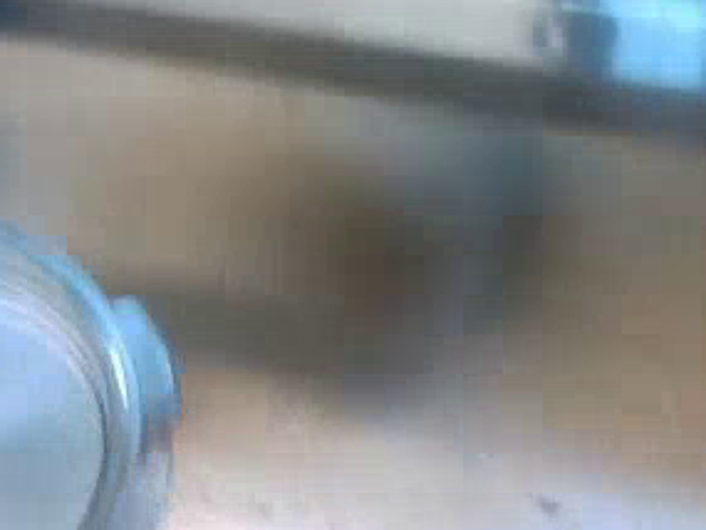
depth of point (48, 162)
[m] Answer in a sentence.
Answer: It's roughly 0.292 m from the lens.
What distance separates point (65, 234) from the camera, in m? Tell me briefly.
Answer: Maybe 0.291 m.
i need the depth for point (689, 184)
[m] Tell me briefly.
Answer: About 0.260 m from the camera.
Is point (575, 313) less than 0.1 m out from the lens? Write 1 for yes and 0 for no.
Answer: 0
